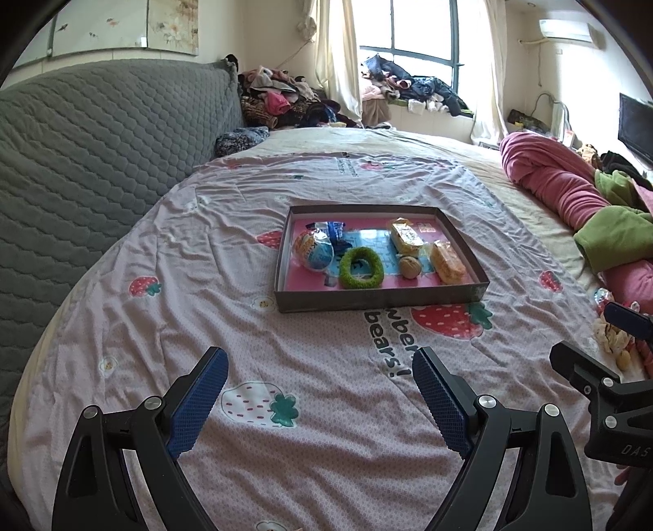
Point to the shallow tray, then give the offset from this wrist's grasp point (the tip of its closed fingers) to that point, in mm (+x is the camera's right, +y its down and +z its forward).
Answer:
(380,298), offset (73, -11, 184)

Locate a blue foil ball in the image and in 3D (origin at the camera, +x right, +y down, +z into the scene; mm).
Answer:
(314, 251), at (-11, -38, 341)

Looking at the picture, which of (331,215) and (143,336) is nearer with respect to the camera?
(143,336)

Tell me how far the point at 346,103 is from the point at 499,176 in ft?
5.72

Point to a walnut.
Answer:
(409, 268)

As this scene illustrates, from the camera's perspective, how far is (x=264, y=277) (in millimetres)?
373

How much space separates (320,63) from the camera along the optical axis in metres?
1.76

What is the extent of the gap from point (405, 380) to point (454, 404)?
18.4 centimetres

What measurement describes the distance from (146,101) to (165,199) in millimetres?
438

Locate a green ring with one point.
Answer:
[361, 268]

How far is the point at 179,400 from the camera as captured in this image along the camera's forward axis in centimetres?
7.1

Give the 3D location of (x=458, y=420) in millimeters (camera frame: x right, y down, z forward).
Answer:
(45, 47, 66)

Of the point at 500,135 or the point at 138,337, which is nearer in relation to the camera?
the point at 138,337

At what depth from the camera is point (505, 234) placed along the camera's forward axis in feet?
1.47

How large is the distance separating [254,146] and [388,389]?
1236 millimetres

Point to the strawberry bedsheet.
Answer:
(212, 286)

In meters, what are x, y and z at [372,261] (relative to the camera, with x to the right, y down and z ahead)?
(0.071, -0.026, 0.355)

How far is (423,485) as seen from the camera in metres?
0.15

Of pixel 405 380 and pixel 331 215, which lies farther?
pixel 331 215

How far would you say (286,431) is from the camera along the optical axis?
0.20 m

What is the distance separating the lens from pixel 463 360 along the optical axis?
9.69 inches

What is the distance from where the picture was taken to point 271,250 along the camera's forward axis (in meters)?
0.42
